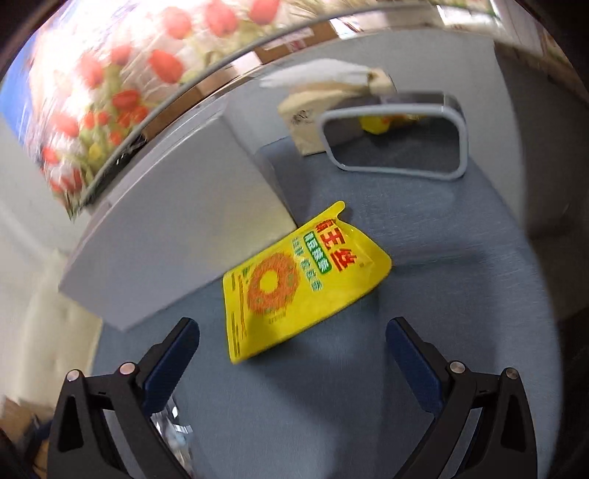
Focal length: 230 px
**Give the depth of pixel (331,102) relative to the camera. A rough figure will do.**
8 in

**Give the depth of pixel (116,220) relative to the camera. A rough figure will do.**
5 in

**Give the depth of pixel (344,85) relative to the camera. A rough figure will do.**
7 in

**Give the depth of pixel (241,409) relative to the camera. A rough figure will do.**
5 in

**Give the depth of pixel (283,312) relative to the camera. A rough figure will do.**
6 in

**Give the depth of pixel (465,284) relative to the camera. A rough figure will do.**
4 in

